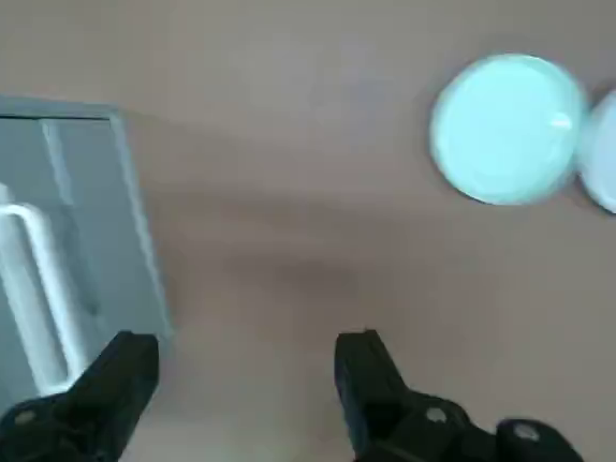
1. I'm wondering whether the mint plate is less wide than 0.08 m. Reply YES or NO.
NO
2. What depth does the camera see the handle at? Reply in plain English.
Around 0.346 m.
